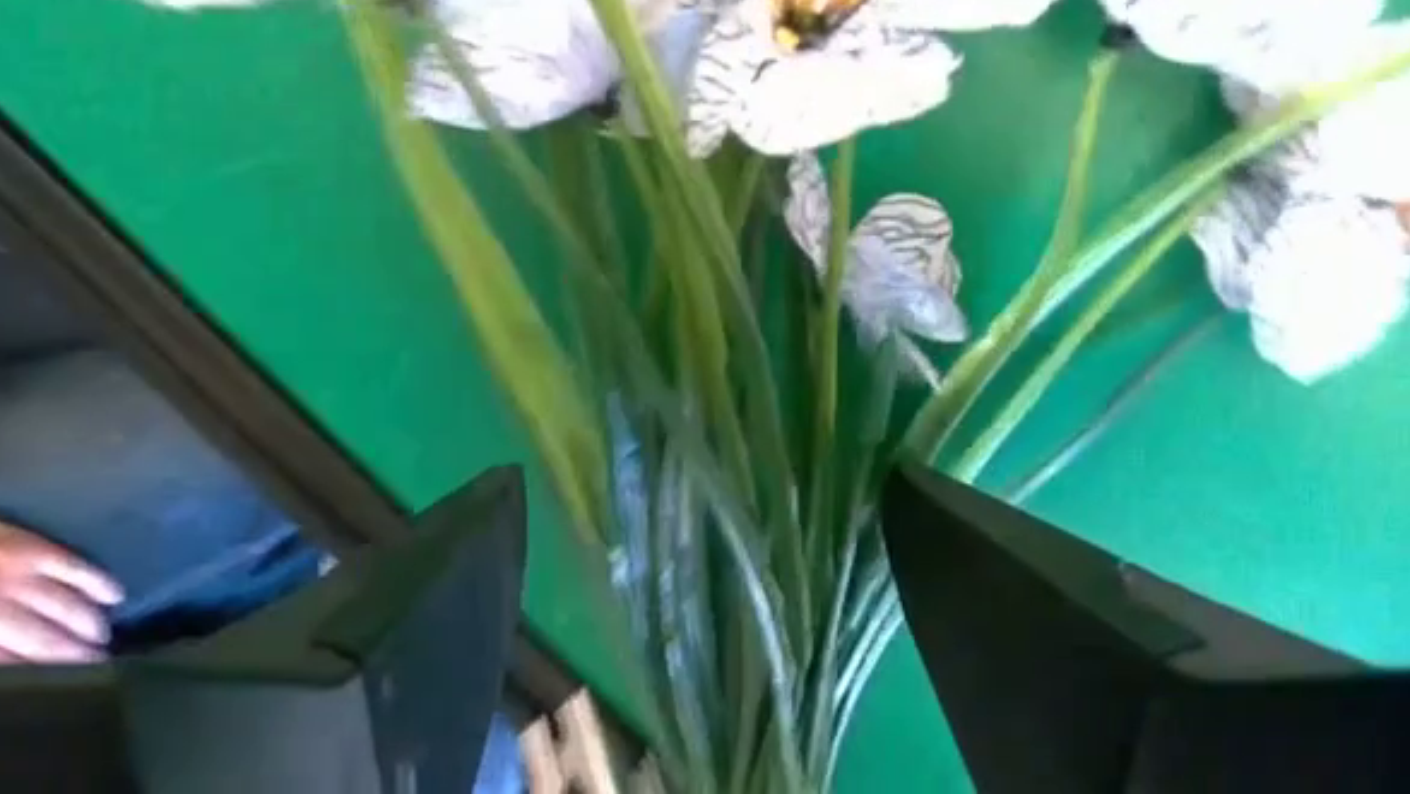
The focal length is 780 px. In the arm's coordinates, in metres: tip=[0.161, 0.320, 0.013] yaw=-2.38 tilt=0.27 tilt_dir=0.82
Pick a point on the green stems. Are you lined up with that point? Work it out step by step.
Green stems: pixel (715, 410)
Where the gripper would land: (723, 474)
Error right in the picture ≈ -0.001 m
Error up in the picture ≈ 0.009 m
Picture right, in the arm's axes = (cos(yaw), sin(yaw)) = (cos(-2.38), sin(-2.38)) = (-0.724, -0.690)
Picture up, in the arm's axes = (-sin(yaw), cos(yaw)) = (0.690, -0.724)
Move = error right * picture right + error up * picture up = -0.001 * (-0.724, -0.690) + 0.009 * (0.690, -0.724) = (0.007, -0.006) m
New position = tip + move = (0.161, 0.320) + (0.007, -0.006) = (0.168, 0.314) m
Length of the move = sqrt(0.007^2 + (-0.006)^2) = 0.009 m
Lined up (within 0.02 m)? 0.009 < 0.02, so yes
